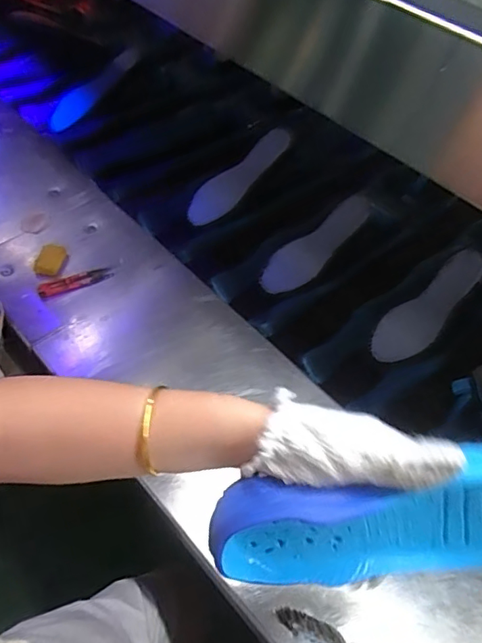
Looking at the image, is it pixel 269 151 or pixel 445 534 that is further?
pixel 269 151

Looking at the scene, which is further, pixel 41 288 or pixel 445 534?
pixel 41 288

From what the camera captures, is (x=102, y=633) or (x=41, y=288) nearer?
(x=102, y=633)

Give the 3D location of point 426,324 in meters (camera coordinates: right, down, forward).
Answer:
(0.263, 0.004, 0.738)

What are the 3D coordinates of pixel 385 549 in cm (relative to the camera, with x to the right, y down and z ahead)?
(9.4, 14.8, 33.5)

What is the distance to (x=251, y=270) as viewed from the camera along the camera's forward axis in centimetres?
81.5

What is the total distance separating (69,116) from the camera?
1082mm

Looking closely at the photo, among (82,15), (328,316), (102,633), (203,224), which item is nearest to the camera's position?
(102,633)

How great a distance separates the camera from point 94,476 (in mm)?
362

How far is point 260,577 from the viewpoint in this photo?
0.34 meters

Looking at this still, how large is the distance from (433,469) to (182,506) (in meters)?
0.34

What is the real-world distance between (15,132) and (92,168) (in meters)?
0.15

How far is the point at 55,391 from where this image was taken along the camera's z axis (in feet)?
1.16

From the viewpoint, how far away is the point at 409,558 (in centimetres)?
33.2

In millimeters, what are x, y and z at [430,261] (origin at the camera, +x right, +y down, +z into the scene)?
(303, -96, 838)

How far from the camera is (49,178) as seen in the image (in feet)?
2.90

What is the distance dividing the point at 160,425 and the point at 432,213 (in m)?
0.80

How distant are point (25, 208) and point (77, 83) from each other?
1.398ft

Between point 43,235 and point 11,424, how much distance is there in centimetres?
52.5

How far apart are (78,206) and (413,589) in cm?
69.9

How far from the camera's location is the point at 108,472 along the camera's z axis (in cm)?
35.7

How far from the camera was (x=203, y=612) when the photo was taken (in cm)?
98.8

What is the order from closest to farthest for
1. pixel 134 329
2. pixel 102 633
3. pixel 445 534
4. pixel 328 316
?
pixel 445 534, pixel 102 633, pixel 134 329, pixel 328 316
